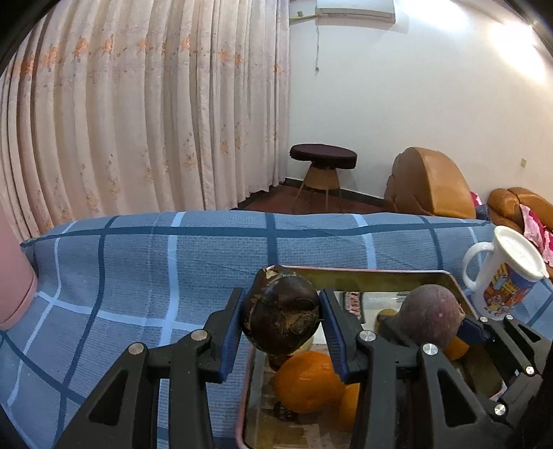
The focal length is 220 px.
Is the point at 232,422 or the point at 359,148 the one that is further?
the point at 359,148

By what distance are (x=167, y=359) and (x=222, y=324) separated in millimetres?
28

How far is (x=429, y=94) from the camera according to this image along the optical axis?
58.70 inches

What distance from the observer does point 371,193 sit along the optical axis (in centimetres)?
231.4

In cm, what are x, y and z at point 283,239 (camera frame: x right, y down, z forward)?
(0.7, 1.5, 22.1)

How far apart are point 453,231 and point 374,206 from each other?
2195 mm

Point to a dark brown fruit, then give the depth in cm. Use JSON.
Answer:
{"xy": [281, 310], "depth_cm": 9.0}

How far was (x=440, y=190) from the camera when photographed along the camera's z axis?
0.853 m

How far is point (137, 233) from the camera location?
211 mm

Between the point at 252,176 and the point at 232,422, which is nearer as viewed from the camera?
the point at 232,422

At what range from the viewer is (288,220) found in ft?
0.778

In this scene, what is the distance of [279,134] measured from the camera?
7.066ft

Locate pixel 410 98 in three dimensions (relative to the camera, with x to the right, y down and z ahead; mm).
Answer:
(1337, -1306, 1621)

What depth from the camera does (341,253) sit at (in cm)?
21.7

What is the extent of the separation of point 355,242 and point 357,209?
2.119 meters

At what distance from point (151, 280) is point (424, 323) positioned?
0.805 feet

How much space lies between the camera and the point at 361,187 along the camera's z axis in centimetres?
234.1

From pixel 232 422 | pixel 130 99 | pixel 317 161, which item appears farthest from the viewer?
pixel 317 161
